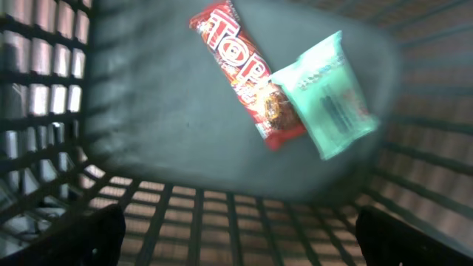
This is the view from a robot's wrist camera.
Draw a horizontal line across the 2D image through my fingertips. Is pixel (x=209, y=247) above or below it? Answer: Below
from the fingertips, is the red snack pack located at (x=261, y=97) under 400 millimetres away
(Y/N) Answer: Y
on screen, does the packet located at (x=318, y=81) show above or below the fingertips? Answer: Above
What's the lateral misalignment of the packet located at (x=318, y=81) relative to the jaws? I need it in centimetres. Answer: Right by 9 centimetres
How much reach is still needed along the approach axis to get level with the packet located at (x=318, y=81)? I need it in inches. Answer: 8 inches
